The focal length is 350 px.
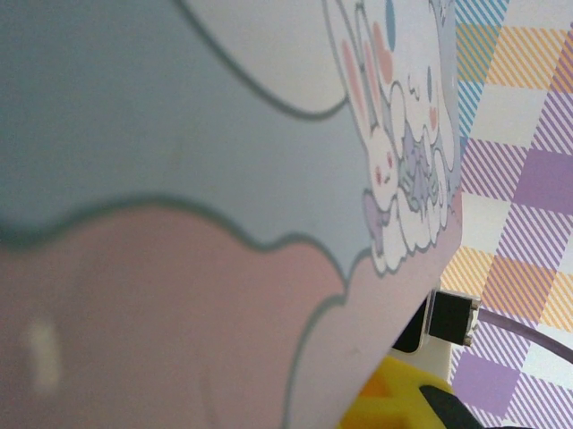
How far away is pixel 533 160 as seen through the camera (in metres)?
0.543

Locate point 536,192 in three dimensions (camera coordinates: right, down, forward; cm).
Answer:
(39.9, -3.6, 54.3)

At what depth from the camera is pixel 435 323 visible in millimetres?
173

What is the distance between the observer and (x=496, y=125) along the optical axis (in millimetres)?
557

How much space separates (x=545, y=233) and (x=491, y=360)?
226mm

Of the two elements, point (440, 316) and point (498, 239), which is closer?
point (440, 316)

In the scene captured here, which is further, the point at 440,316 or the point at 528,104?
the point at 528,104

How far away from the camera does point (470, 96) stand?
0.568 m

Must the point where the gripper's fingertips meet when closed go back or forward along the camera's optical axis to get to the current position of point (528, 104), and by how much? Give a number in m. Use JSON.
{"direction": "forward", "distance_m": 0.447}

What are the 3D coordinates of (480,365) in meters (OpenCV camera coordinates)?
(0.336, 0.254, 0.587)

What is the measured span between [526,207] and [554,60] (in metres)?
0.225

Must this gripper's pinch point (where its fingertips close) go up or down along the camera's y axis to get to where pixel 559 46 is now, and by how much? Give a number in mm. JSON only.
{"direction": "up", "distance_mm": 288}

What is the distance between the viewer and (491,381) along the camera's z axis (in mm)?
583

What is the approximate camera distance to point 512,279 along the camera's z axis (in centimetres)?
56.3

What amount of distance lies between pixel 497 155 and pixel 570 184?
4.31 inches

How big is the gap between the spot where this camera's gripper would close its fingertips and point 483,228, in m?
0.584

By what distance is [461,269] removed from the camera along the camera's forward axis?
58.9 centimetres

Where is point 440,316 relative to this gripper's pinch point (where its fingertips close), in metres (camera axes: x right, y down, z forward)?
(0.078, 0.015, 0.080)

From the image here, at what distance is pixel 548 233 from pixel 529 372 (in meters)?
0.227

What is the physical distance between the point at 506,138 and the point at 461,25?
0.199 meters

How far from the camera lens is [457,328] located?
0.172 meters

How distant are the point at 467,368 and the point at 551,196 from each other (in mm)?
313

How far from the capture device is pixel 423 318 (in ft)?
0.554

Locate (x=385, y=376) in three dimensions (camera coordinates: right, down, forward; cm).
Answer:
(2.0, 3.0, 6.6)
